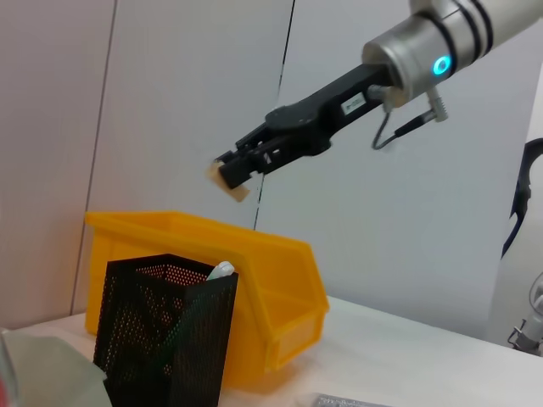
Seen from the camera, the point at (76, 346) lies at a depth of 49.1 centimetres.
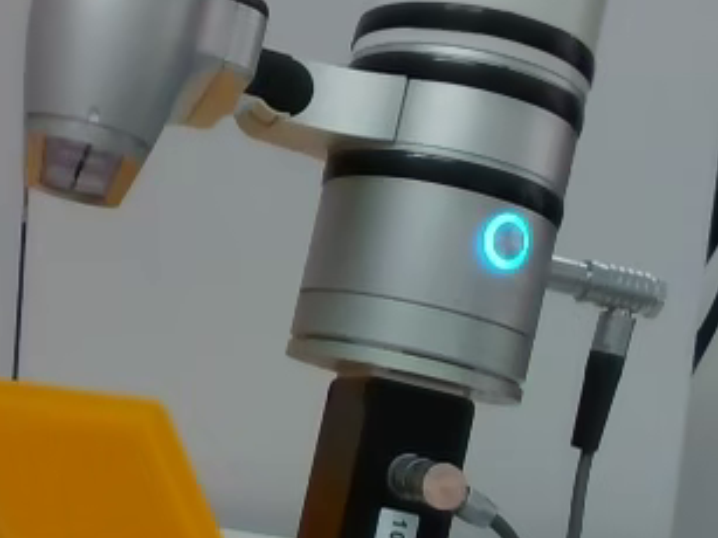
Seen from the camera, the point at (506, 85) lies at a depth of 32.8 centimetres.
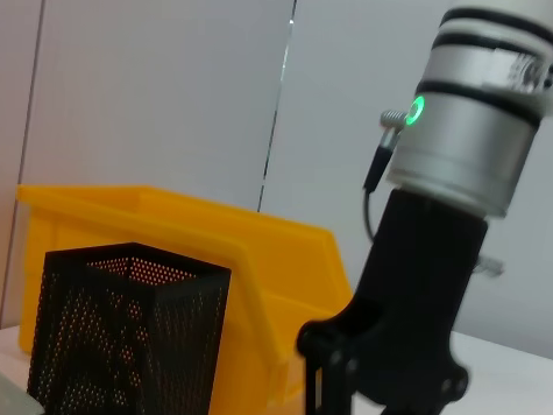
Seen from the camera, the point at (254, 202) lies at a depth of 90.8 centimetres.
